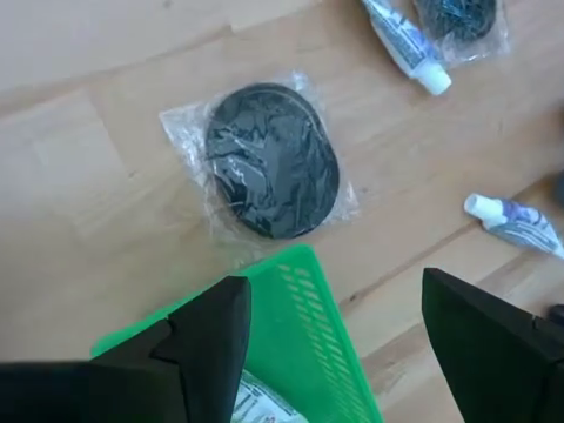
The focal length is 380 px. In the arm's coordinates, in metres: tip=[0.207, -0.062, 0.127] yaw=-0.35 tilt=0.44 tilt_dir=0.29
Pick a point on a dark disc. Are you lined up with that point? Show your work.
Dark disc: at (270, 156)
Spot straight below the gripper: (237, 227)
Error right in the image ~ 0.020 m
Error up in the image ~ 0.045 m
Image right, in the arm's axes = (cos(yaw), sin(yaw)) = (cos(-0.35), sin(-0.35)) = (0.939, -0.343)
Image up, in the arm's axes = (-sin(yaw), cos(yaw)) = (0.343, 0.939)
Move = error right * image right + error up * image up = 0.020 * (0.939, -0.343) + 0.045 * (0.343, 0.939) = (0.034, 0.035) m
Target = tip + move = (0.207, -0.062) + (0.034, 0.035) = (0.241, -0.027) m
Distance to move = sqrt(0.034**2 + 0.035**2) = 0.049 m
Lined up (within 0.02 m)? 0.049 >= 0.02, so no
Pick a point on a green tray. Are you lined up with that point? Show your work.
Green tray: at (302, 358)
Spot straight below the gripper: (237, 227)
Error right in the image ~ 0.041 m
Error up in the image ~ -0.090 m
Image right, in the arm's axes = (cos(yaw), sin(yaw)) = (cos(-0.35), sin(-0.35)) = (0.939, -0.343)
Image up, in the arm's axes = (-sin(yaw), cos(yaw)) = (0.343, 0.939)
Move = error right * image right + error up * image up = 0.041 * (0.939, -0.343) + (-0.090) * (0.343, 0.939) = (0.008, -0.099) m
Target = tip + move = (0.207, -0.062) + (0.008, -0.099) = (0.215, -0.161) m
Distance to move = sqrt(0.008**2 + (-0.099)**2) = 0.099 m
Lined up (within 0.02 m)? 0.099 >= 0.02, so no
